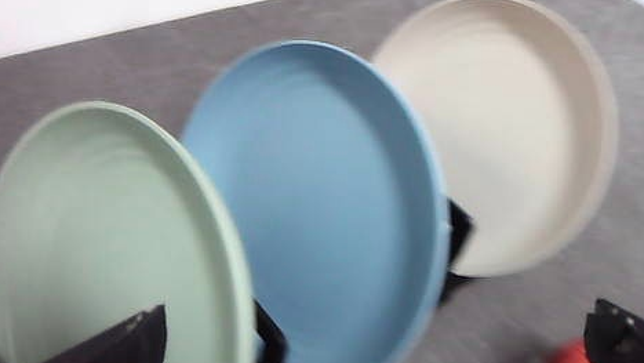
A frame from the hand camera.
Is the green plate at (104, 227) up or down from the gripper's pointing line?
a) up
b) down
b) down
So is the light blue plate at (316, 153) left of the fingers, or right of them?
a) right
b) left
b) left
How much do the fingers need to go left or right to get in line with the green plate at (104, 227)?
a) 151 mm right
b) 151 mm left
b) 151 mm left
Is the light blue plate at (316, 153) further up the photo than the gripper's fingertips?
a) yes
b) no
a) yes
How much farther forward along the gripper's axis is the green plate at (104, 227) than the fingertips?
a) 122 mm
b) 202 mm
b) 202 mm
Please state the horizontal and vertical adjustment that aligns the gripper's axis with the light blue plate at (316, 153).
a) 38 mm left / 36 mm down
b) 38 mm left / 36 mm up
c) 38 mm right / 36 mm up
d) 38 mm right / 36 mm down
a) 38 mm left / 36 mm down
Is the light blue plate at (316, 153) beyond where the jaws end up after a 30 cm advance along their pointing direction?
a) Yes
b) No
b) No
